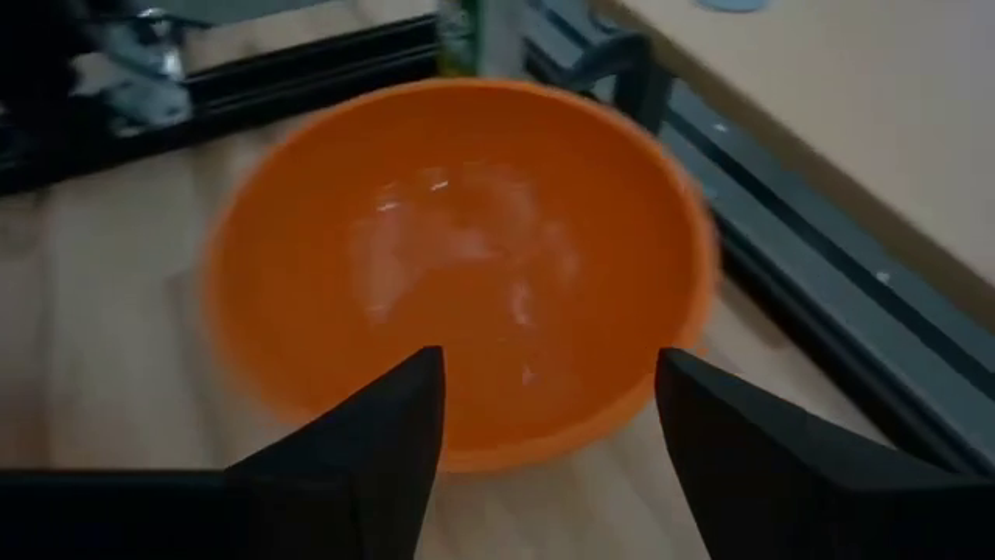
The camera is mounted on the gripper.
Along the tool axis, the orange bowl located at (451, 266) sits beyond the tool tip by 18.5 cm.
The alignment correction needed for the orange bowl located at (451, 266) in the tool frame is 4.1 cm left and 4.0 cm down.
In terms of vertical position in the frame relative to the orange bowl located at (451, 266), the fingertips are further down.
